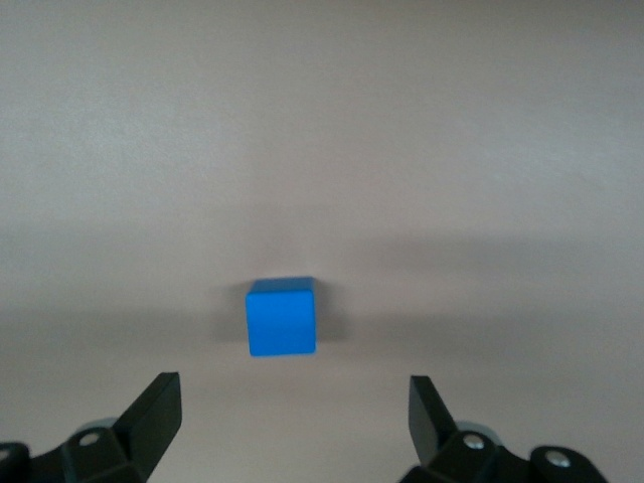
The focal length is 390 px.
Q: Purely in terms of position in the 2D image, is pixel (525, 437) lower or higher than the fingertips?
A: lower
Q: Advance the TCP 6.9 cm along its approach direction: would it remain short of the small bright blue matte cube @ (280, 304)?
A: yep
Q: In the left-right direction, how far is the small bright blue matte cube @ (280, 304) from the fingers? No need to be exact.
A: 2 cm to the left
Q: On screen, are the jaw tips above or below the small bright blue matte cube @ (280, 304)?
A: below
